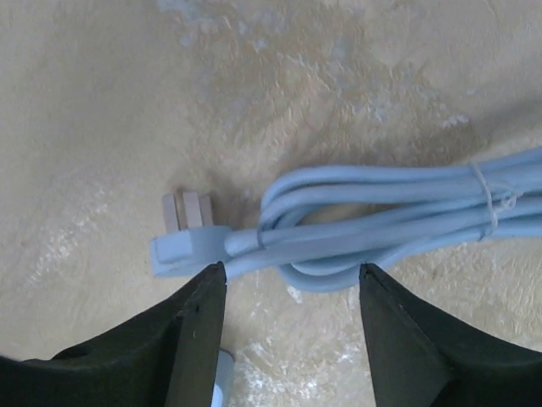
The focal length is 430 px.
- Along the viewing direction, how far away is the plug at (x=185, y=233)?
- 17.4 cm
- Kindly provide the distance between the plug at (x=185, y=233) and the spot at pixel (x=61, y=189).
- 7.7 cm
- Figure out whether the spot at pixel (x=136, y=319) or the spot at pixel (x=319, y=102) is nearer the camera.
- the spot at pixel (x=136, y=319)
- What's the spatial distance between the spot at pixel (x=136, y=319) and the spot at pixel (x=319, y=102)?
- 11.9 cm
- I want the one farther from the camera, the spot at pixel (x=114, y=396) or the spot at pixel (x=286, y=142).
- the spot at pixel (x=286, y=142)
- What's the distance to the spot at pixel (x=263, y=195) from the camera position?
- 19.6 cm
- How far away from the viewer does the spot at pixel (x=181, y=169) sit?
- 19.9 cm
